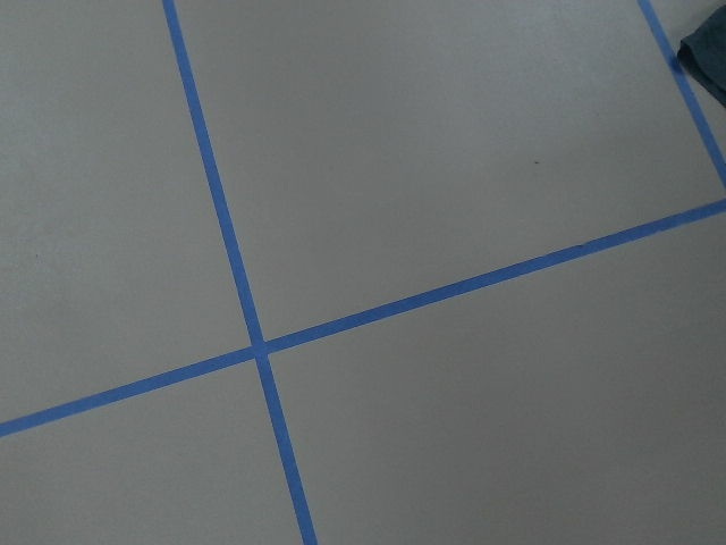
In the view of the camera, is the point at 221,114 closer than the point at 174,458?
No

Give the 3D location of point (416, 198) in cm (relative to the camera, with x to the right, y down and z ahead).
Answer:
(4.3, -6.3, 43.1)

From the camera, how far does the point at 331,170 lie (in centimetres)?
43.6

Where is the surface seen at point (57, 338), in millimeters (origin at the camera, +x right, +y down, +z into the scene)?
(-241, 50, 414)

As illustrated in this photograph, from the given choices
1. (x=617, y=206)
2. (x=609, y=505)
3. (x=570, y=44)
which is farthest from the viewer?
(x=570, y=44)

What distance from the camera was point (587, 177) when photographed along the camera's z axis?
43.1cm

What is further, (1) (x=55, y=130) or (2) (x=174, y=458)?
(1) (x=55, y=130)

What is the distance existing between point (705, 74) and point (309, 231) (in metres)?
0.36

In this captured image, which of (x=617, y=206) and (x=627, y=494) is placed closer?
(x=627, y=494)

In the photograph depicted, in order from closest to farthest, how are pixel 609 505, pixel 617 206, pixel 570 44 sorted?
pixel 609 505
pixel 617 206
pixel 570 44

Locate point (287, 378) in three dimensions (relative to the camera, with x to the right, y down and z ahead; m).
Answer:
(-0.058, 0.079, 0.405)

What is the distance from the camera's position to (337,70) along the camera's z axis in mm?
454

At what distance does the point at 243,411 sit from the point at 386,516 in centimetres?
13.1

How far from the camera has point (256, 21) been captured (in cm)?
46.5

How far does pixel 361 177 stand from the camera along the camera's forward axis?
43.5 cm

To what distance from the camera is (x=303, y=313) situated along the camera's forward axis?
414mm

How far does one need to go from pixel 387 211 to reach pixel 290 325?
120 millimetres

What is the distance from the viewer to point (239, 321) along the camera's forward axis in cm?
41.4

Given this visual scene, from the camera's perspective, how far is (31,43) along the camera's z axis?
18.27 inches

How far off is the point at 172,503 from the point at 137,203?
0.775 ft

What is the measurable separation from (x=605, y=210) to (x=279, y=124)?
0.908 feet

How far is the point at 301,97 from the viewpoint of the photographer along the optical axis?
0.45 metres

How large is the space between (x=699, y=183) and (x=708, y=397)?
0.17m
